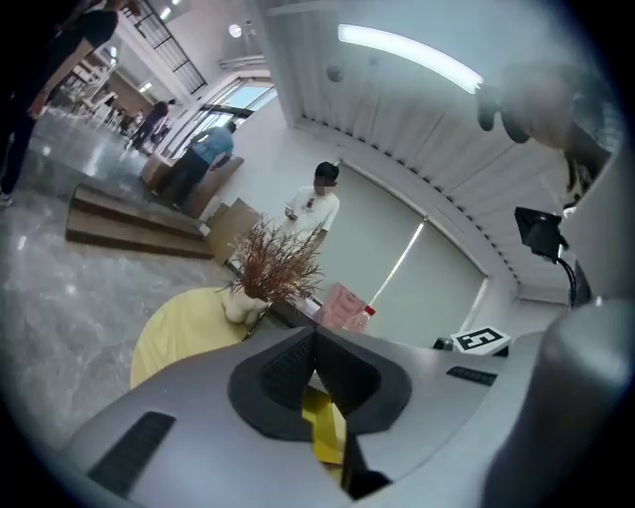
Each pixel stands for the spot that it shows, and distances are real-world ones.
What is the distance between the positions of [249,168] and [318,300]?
252.1 centimetres

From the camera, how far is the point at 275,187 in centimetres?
222.9

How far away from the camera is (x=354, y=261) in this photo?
2.171 metres

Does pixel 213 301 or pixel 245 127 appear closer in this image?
pixel 213 301

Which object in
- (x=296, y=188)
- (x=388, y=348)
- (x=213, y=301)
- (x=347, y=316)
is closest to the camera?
(x=388, y=348)

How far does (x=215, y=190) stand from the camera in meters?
2.175

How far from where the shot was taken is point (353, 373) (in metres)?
0.068

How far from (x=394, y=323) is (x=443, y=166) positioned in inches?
91.49

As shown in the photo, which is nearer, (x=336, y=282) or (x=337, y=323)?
(x=337, y=323)

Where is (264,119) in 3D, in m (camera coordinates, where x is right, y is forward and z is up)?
(-1.059, 2.393, 2.830)

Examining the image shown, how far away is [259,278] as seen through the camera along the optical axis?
29.5 cm

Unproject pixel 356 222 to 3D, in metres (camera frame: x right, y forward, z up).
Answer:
(0.631, 2.223, 0.502)

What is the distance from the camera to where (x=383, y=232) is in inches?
84.94

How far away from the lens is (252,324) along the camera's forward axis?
330 millimetres

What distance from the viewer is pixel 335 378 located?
7.2 cm

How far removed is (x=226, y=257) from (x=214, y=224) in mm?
637

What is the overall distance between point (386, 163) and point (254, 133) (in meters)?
2.551
